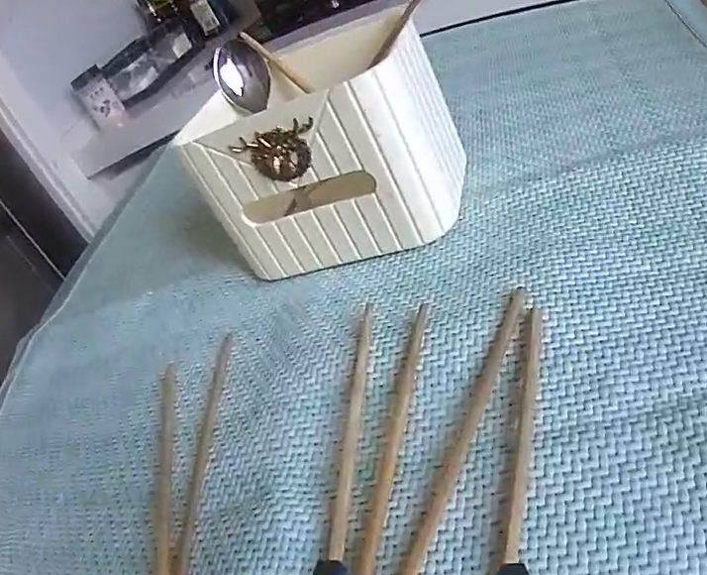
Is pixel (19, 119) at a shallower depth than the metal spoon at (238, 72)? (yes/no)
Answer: No.
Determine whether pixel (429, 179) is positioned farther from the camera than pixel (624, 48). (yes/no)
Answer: No.
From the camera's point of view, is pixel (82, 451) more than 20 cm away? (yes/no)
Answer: Yes.
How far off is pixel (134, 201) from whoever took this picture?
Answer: 78 cm from the camera.
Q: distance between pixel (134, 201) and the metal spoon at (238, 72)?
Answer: I'd say 38 cm.
